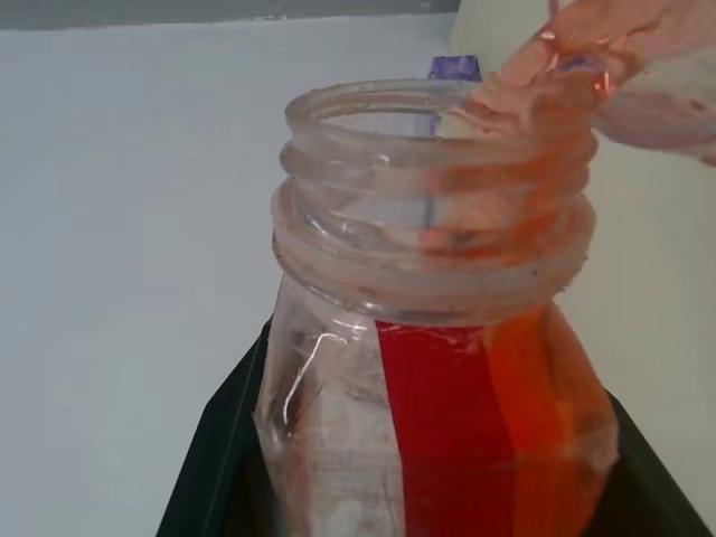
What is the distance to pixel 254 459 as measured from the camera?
0.209ft

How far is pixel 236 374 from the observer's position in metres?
0.076

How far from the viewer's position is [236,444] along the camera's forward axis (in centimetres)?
6.3

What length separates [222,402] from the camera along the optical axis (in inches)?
2.78

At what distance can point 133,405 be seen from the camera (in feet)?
1.387

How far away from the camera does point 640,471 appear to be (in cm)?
6.6

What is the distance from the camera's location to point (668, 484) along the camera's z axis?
2.59 inches

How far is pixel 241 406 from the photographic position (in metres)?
0.067

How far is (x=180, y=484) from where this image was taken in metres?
0.058
